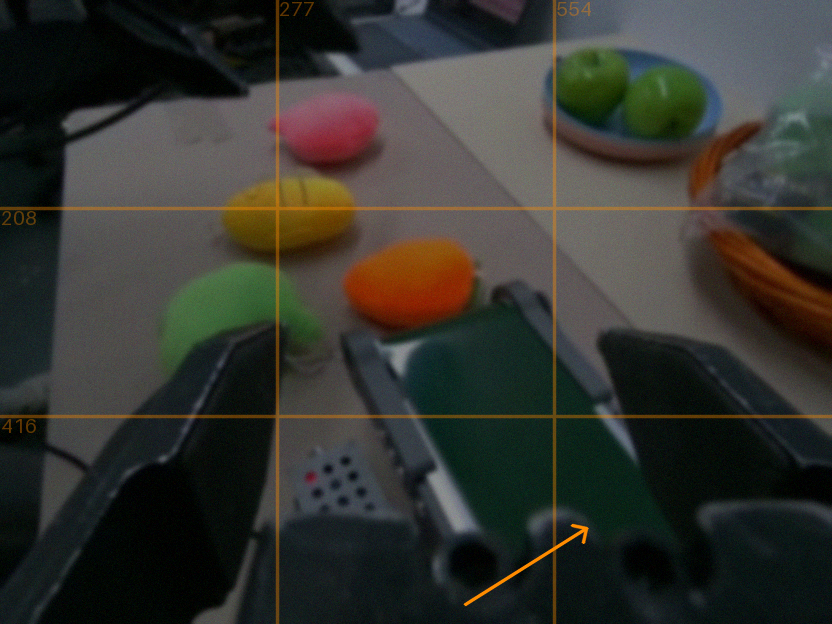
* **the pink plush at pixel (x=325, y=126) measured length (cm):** 10.9
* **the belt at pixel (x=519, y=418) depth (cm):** 23.8
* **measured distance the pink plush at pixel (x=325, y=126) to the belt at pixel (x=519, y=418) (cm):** 35.4
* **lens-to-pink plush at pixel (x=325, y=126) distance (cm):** 48.1
